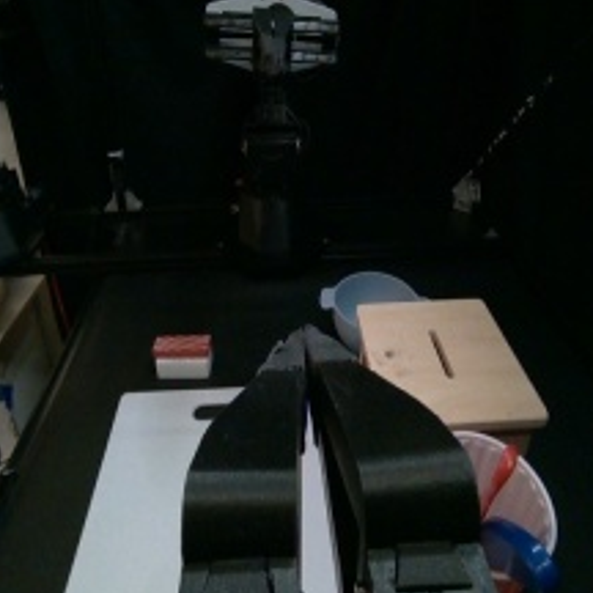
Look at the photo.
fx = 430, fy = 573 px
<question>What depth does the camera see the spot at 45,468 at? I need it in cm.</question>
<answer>46.8 cm</answer>
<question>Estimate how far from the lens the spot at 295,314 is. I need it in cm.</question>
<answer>68.0 cm</answer>
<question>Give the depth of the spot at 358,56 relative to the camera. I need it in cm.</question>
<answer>82.1 cm</answer>
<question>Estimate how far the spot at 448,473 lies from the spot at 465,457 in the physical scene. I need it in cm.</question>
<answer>0.5 cm</answer>
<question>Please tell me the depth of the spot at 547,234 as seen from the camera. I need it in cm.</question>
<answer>71.2 cm</answer>
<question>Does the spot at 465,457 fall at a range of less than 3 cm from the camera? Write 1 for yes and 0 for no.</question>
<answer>0</answer>
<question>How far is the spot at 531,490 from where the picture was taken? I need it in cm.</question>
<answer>35.1 cm</answer>
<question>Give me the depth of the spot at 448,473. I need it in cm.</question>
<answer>7.3 cm</answer>
